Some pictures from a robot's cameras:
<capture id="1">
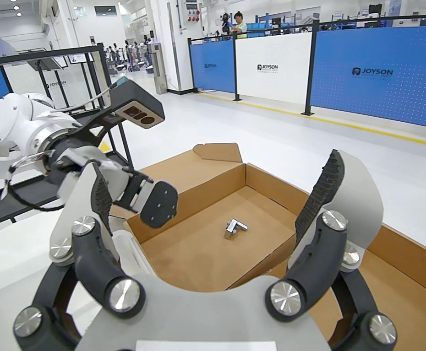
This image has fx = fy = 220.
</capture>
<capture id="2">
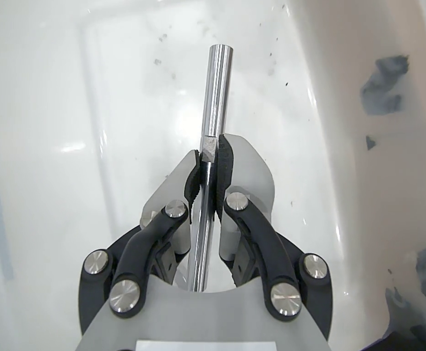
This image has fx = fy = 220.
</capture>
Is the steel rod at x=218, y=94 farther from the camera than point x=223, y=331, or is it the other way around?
The steel rod at x=218, y=94.

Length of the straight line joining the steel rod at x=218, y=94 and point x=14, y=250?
20.4 centimetres.

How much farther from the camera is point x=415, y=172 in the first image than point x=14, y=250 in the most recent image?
148.6 centimetres.

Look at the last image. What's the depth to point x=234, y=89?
16.9 centimetres.

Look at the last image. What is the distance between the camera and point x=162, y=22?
16.4 centimetres.

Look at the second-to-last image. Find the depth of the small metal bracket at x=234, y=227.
45.7 centimetres.

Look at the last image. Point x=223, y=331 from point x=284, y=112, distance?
15.0 centimetres.

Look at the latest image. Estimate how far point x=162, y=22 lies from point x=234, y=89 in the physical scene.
8.0 centimetres.

